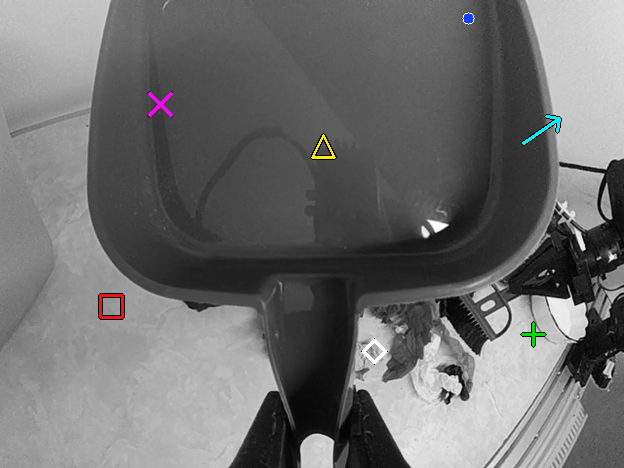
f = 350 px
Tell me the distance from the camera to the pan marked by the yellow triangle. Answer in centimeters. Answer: ~9 cm
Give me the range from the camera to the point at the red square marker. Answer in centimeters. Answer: ~31 cm
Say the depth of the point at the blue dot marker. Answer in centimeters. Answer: ~8 cm
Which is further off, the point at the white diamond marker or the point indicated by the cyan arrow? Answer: the point indicated by the cyan arrow
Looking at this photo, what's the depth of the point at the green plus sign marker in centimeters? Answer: ~47 cm
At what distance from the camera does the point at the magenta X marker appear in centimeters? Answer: ~9 cm
